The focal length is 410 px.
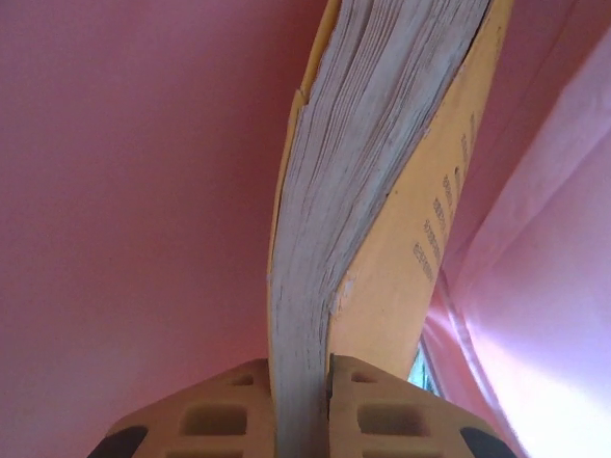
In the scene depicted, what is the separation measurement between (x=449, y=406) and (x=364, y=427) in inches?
0.58

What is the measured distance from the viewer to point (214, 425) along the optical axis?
0.07m

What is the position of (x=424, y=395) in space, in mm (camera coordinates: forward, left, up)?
(73, -21, -30)

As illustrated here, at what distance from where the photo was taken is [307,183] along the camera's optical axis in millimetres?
67

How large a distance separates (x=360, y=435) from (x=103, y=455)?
3.7 cm

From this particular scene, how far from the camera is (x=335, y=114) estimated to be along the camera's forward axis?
0.207ft

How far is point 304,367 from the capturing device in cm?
7.3

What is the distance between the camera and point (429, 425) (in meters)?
0.07

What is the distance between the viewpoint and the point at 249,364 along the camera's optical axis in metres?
0.09

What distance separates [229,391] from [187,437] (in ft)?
0.05

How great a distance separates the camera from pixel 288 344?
0.235ft

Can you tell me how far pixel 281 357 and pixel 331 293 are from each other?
0.01m

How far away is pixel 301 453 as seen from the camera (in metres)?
0.07

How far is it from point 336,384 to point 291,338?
0.55 inches

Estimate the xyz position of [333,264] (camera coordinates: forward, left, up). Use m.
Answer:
(0.072, -0.005, -0.006)

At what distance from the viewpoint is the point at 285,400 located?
0.240 ft

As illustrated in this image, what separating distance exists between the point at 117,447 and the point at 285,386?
0.091 ft

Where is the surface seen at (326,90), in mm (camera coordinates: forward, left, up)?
(62, -3, 21)
